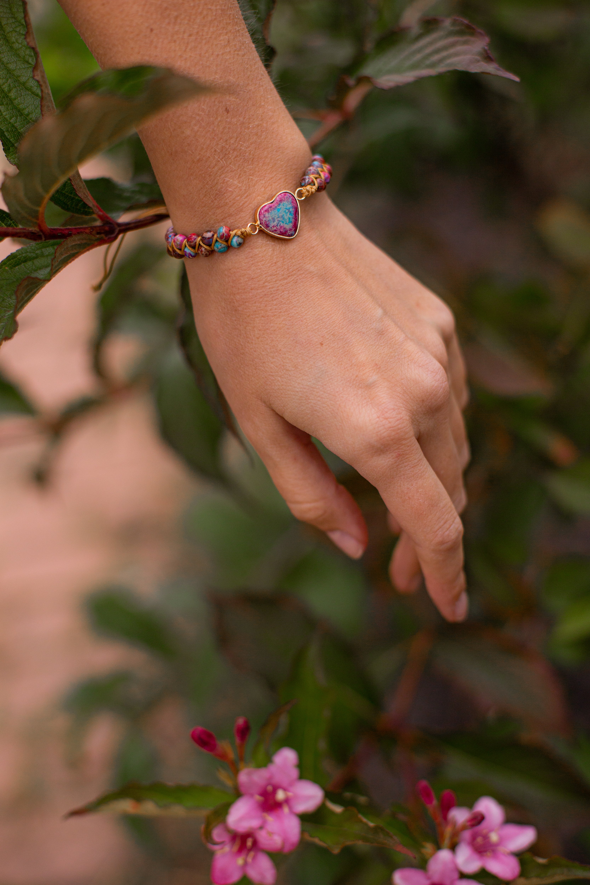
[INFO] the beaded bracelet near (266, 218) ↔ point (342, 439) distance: 82 millimeters
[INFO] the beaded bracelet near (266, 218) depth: 277 millimeters
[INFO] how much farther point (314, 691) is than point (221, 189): 72 millimeters
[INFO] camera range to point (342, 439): 284 millimeters
